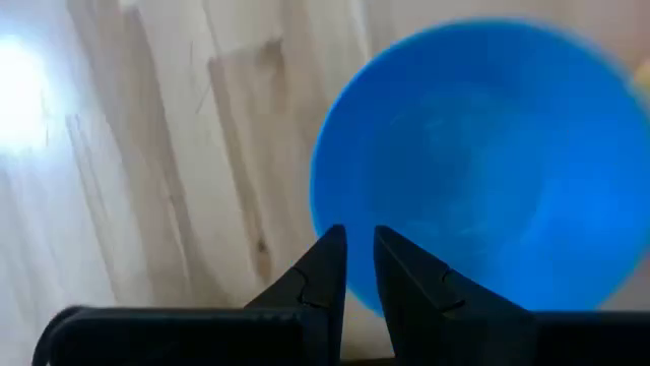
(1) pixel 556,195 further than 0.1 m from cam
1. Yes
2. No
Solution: 1
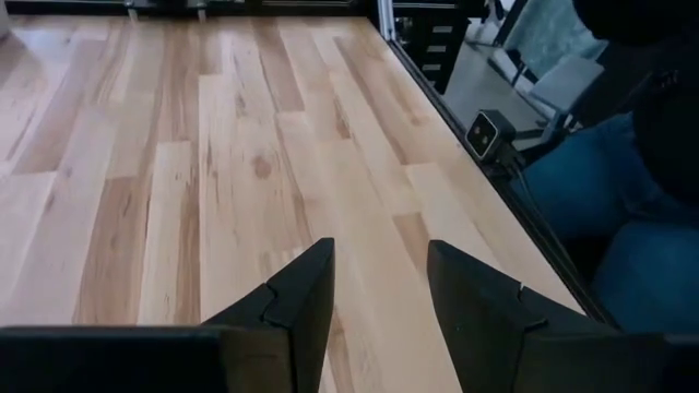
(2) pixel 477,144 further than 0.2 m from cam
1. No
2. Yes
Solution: 2
